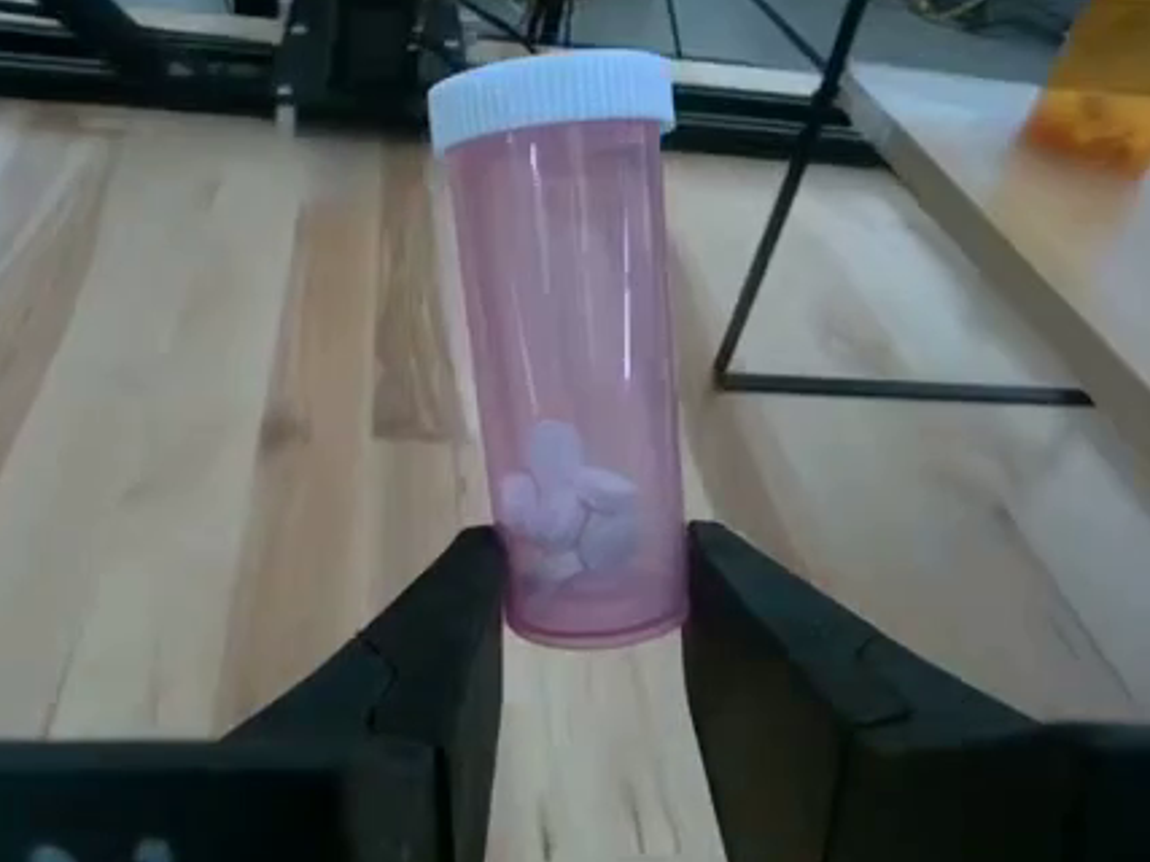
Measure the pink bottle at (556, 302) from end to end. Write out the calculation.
Physical size ≈ 6.2 cm
Edges: (549, 58), (566, 645)
Apparent size = √((566 - 549)² + (645 - 58)²) = 587 px
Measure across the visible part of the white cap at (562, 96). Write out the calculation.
Physical size ≈ 2.5 cm
Edges: (430, 109), (671, 86)
Apparent size = √((671 - 430)² + (109 - 86)²) = 242 px
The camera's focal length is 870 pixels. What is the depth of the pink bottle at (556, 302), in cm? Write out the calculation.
Depth = focal length · physical size / apparent size = 870 · 6.2 / 587 = 9.2 cm
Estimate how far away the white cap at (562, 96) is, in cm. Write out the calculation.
Depth = focal length · physical size / apparent size = 870 · 2.5 / 242 = 9.0 cm
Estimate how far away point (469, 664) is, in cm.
7.5
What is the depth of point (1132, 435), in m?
0.178
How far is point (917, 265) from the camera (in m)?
0.512
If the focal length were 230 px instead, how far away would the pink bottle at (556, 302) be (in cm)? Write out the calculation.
Depth = focal length · physical size / apparent size = 230 · 6.2 / 587 = 2.4 cm
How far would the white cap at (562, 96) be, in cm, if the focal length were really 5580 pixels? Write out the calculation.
Depth = focal length · physical size / apparent size = 5580 · 2.5 / 242 = 57.6 cm
